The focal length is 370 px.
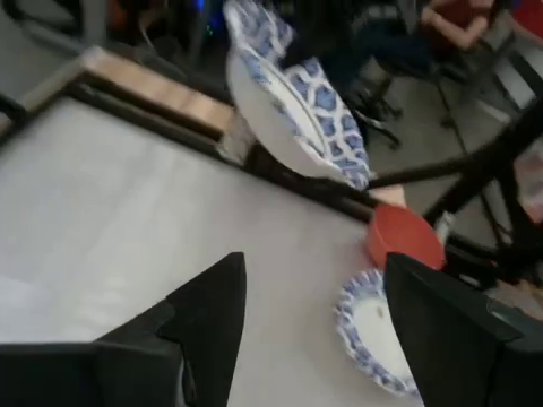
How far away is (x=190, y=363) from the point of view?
0.062m

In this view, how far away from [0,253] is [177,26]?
2498mm

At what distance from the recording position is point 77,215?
1.719 feet

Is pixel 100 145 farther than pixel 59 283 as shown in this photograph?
Yes

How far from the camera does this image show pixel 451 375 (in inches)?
2.77

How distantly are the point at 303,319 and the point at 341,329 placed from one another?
68 mm

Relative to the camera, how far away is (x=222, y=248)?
1.927 feet

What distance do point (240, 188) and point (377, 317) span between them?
336 millimetres

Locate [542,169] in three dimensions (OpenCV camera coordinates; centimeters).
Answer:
(178.0, -22.7, 233.4)

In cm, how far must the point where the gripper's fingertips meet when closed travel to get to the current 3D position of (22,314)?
43.2

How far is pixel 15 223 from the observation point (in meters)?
0.480

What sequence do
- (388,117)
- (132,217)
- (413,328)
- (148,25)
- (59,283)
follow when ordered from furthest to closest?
1. (388,117)
2. (148,25)
3. (132,217)
4. (59,283)
5. (413,328)

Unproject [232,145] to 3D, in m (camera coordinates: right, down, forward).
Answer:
(-0.075, -0.112, 0.711)

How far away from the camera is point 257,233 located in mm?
640

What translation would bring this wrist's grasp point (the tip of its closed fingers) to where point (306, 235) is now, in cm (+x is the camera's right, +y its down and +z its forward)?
(5.2, 4.1, 57.9)

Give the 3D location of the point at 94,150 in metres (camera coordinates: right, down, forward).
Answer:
(-0.295, -0.088, 0.618)

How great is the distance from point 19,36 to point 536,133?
261.4cm

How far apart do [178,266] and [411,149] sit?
283.6cm

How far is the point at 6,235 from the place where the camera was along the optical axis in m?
0.464

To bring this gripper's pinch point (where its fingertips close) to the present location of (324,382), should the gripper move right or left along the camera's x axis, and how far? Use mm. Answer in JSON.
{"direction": "right", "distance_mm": 59}

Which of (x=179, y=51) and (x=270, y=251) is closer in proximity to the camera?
(x=270, y=251)

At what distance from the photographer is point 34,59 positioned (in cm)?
206.9

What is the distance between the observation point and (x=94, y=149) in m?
0.620

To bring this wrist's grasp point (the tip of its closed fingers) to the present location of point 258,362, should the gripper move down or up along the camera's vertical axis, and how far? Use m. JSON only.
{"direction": "down", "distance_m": 0.190}

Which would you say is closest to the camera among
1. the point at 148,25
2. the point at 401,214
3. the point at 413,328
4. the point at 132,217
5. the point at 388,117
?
the point at 413,328

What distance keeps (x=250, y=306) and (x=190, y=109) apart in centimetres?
45.0

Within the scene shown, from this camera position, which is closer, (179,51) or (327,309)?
(327,309)
